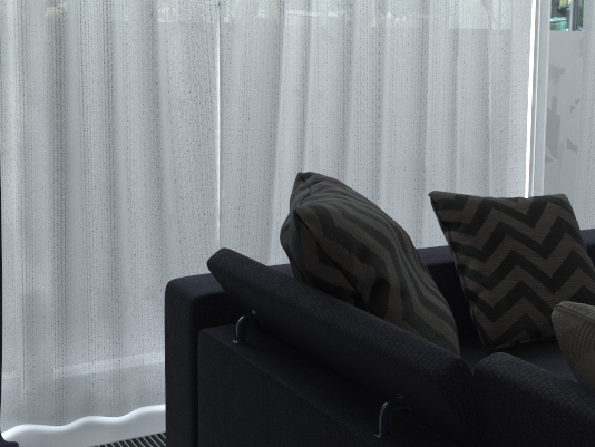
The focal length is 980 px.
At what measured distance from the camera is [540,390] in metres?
1.22

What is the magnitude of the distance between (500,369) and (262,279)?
0.64 metres

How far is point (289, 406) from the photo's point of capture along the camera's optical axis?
170 cm

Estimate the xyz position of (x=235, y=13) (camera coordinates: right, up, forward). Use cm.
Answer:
(-17, 58, 270)

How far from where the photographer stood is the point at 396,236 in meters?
1.92

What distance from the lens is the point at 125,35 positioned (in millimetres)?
2599

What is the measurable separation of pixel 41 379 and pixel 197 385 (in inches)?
29.1

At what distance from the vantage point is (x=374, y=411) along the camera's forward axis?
1585 millimetres

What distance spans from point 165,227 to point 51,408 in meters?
0.55

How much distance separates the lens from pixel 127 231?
2687 millimetres

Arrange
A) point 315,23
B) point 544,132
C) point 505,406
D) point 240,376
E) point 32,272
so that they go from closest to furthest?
point 505,406
point 240,376
point 32,272
point 315,23
point 544,132

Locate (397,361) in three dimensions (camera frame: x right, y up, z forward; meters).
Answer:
(0.14, -0.20, 1.42)

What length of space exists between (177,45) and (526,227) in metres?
1.05

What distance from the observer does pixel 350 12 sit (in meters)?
2.82

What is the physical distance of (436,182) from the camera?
3136mm

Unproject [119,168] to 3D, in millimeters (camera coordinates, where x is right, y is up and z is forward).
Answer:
(-466, 145, 2619)

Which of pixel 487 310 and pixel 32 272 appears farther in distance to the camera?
pixel 32 272

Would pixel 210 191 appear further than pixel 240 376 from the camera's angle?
Yes

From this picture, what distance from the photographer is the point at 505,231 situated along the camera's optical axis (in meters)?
2.33

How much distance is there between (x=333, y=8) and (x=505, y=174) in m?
0.85

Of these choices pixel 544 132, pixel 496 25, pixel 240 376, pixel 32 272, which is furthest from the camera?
pixel 544 132

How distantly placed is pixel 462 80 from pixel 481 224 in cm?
93

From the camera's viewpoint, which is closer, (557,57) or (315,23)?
(315,23)
